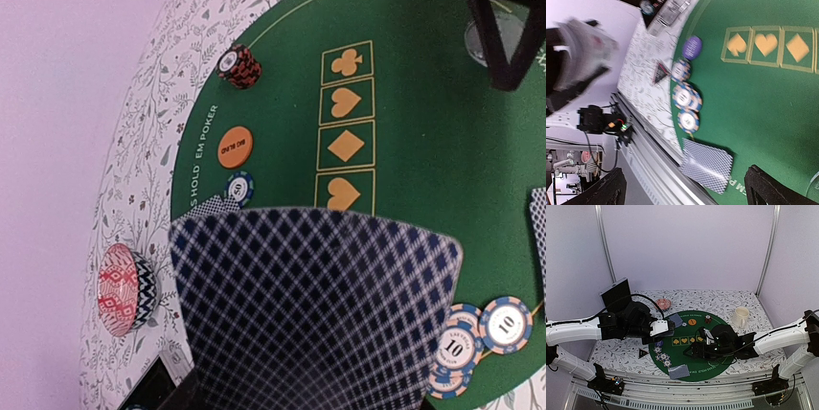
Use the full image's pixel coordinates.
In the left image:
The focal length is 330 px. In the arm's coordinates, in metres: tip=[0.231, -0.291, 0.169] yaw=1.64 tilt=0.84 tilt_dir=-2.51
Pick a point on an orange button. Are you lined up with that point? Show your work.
Orange button: at (234, 145)
Where the gripper would land if lowered vertically: (297, 376)
Gap right in the picture ≈ -0.173 m
Gap up in the picture ≈ 0.181 m
Picture right, in the arm's axes = (cos(yaw), sin(yaw)) = (cos(1.64), sin(1.64)) = (-0.069, 0.998)
Picture up, in the arm's axes = (-sin(yaw), cos(yaw)) = (-0.998, -0.069)
Move = gap right × picture right + gap up × picture up = -0.173 × (-0.069, 0.998) + 0.181 × (-0.998, -0.069) = (-0.169, -0.185) m
Target = tip + move = (0.231, -0.291) + (-0.169, -0.185) = (0.062, -0.476) m
Length of the move = √((-0.169)² + (-0.185)²) = 0.251 m
Lined up (within 0.02 m)? 0.251 ≥ 0.02, so no
